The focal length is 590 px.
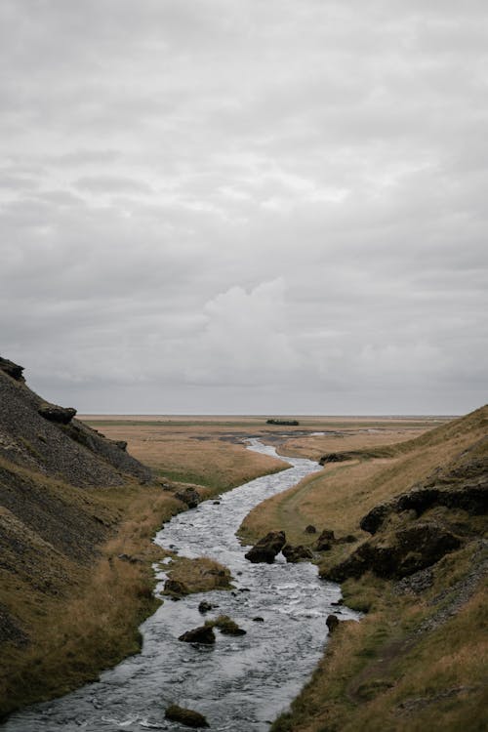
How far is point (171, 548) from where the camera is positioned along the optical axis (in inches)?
2309

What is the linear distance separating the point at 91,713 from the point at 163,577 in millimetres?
22868

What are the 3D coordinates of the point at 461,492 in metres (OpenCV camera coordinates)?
(16.59, 9.66, 44.97)

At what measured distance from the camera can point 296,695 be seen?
2648 cm

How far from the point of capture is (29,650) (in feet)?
94.2

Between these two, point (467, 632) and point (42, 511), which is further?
point (42, 511)

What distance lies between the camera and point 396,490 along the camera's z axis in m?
68.6

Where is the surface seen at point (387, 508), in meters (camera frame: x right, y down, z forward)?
(12.86, 12.78, 52.59)

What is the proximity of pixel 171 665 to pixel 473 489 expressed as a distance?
26.0 metres

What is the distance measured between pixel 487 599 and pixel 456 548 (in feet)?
39.4

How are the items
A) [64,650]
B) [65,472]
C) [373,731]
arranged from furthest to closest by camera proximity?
[65,472] → [64,650] → [373,731]

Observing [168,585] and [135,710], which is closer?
[135,710]

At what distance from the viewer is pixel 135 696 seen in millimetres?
26312

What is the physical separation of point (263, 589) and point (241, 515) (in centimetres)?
3400

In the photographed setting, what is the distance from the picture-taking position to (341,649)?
3062 centimetres

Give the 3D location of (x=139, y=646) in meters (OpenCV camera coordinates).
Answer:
(-5.77, 15.42, 32.34)

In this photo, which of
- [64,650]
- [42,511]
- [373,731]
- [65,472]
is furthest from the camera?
[65,472]

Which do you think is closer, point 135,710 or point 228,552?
point 135,710

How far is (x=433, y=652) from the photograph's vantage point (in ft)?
86.8

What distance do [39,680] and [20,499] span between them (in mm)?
24310

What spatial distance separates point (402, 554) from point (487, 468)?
36.1 feet

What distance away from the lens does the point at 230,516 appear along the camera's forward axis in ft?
255

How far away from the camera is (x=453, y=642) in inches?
1049
